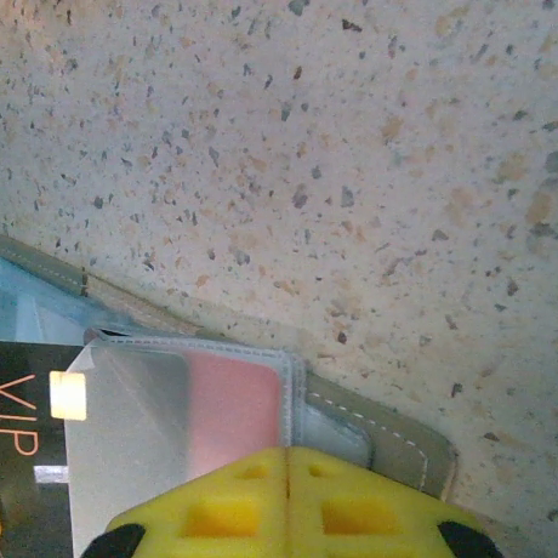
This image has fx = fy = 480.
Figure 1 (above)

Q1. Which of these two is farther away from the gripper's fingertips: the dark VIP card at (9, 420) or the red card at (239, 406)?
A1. The dark VIP card

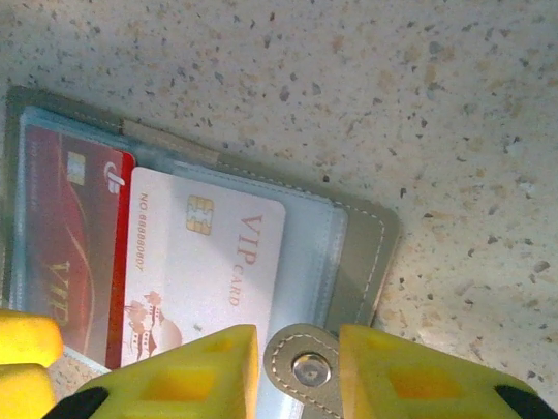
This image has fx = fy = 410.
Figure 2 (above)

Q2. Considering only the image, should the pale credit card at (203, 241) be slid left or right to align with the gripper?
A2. Right

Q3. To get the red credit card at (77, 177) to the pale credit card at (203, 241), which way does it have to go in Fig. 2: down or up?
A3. Down

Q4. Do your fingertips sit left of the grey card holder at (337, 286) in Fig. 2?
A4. Yes

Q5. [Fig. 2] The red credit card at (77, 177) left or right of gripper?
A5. Left

